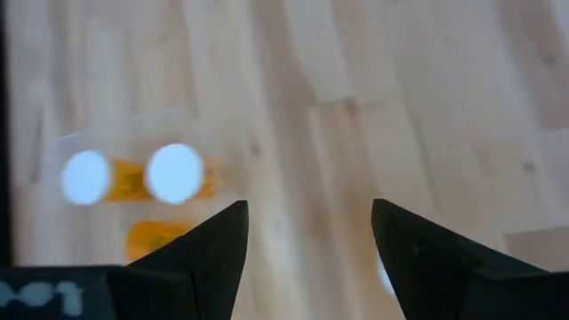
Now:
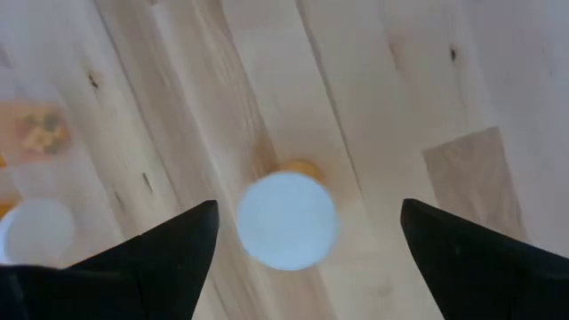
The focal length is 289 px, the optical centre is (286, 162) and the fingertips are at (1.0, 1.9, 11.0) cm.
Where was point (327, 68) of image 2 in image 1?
[430, 162]
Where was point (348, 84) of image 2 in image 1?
[445, 176]
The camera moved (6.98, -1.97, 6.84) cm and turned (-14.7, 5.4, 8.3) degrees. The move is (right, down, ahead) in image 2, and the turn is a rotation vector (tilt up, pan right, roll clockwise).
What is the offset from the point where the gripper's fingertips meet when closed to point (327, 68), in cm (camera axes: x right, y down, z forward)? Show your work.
Match in image 1: (430, 162)
Lens distortion: small
Without the rotation = (430, 162) rotated by (14.7, -5.4, -8.3) degrees = (396, 69)
Shift in x = 396 - 327 = 69 px
Pixels from centre = 396 - 286 = 110 px
Depth = (focal length × move right - pixels from centre × move ahead) / shift = (289 × 6.98 - 110 × 6.84) / 69 = (2017.22 - 752.4) / 69 = 1264.82 / 69 = 18.3 cm
Right of the camera = (x - centre x) × depth / focal length = (327 - 286) × 18.3 / 289 = 2.6 cm
Down from the camera = (y - centre y) × depth / focal length = (68 - 162) × 18.3 / 289 = -6.0 cm
From the fingertips = (right, down, depth) - fingertips = (2.6, -6.0, 18.3) - (1.0, 1.9, 11.0) = (1.6, -7.9, 7.3) cm
Between the fingers? no
